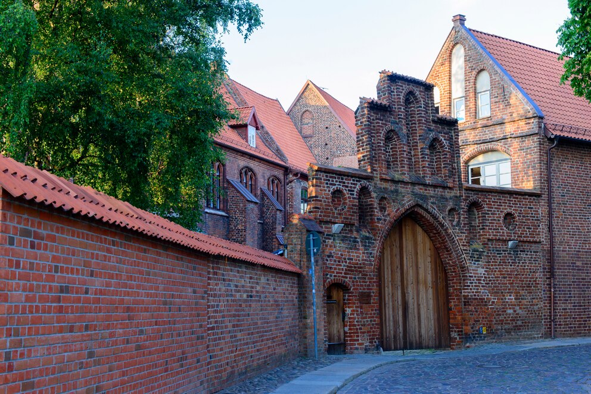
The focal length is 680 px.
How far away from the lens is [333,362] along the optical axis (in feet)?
50.5

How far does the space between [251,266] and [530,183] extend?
14.1 meters

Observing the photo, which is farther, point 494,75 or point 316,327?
point 494,75

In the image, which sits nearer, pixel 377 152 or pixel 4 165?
pixel 4 165

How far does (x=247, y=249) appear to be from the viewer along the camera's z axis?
1305 centimetres

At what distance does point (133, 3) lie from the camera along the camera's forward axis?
17.5 meters

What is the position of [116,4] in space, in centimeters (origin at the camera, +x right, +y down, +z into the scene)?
(-462, -498, 1752)

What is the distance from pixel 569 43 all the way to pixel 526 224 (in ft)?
24.6

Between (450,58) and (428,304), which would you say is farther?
(450,58)

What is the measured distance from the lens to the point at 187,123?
17.8m

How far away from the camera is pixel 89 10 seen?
1662cm

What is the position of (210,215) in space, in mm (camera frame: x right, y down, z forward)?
(-4044, 888, 32094)

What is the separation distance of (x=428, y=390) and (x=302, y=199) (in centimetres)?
3052

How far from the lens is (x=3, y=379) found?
474cm

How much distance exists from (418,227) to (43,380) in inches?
656

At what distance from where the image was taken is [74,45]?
15164mm

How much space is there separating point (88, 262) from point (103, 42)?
11.0 metres

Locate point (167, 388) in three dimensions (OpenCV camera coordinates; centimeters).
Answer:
(-158, 236, 838)

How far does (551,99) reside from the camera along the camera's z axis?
25.1m

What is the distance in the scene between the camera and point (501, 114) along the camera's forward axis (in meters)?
24.5

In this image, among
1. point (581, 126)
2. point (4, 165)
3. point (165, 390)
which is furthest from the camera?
point (581, 126)

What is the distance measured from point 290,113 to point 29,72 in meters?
32.3

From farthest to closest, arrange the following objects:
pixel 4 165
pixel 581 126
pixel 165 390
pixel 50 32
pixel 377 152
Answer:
pixel 581 126
pixel 377 152
pixel 50 32
pixel 165 390
pixel 4 165
